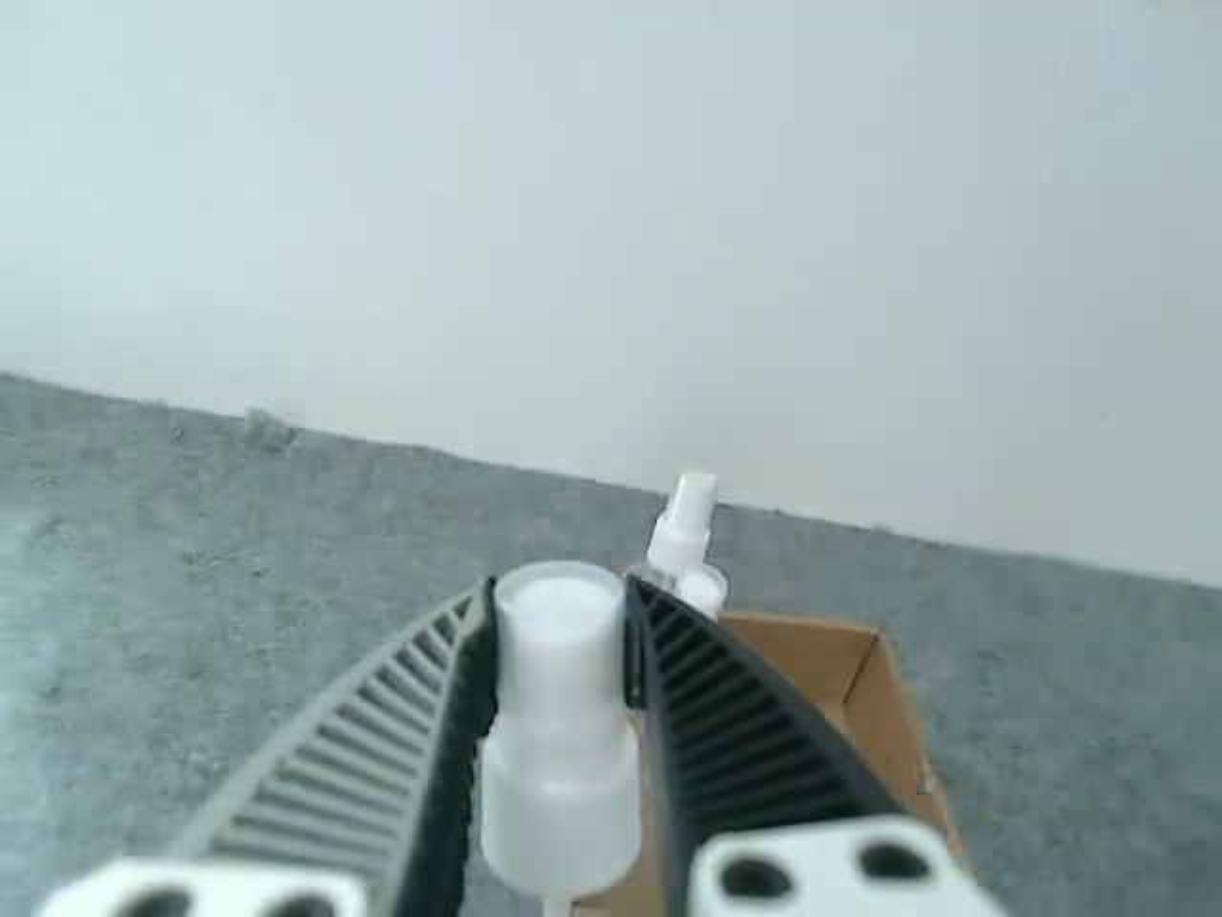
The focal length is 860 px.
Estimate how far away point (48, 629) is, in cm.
40.0
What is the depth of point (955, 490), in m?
0.559
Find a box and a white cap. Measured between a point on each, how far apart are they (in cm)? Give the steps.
Box: at (842, 667), depth ≈ 43.5 cm
White cap: at (680, 530), depth ≈ 33.9 cm
Difference in the image plane ≈ 11.8 cm
Depth difference = 43.5 - 33.9 = 9.6 cm
Straight-line distance = √(difference in the image plane² + depth difference²) = √(11.8² + 9.6²) = 15.2 cm
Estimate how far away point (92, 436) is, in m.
0.512
